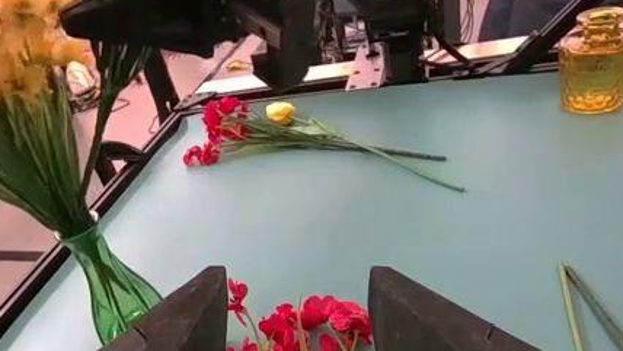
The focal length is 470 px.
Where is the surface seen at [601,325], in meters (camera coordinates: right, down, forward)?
(0.200, 0.104, 0.340)

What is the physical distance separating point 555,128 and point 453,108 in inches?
5.00

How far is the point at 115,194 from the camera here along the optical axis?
62.3 centimetres

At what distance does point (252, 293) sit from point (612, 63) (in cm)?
44.1

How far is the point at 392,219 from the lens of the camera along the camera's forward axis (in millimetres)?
480

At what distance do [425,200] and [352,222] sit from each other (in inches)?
3.04

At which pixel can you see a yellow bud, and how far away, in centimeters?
(280, 112), 69.3 centimeters

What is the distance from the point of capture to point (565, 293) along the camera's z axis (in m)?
0.367

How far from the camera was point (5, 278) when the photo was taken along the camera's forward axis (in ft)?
6.580

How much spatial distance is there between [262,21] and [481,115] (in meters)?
0.442

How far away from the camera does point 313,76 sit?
0.801 metres

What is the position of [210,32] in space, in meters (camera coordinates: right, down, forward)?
(-0.056, -0.078, 0.259)

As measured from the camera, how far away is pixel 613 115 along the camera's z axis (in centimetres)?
55.3

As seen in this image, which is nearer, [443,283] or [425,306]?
[425,306]

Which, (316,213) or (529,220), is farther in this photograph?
(316,213)

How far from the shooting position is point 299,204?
53.1 cm

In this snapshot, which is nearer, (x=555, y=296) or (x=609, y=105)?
(x=555, y=296)

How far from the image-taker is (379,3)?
24.85 inches
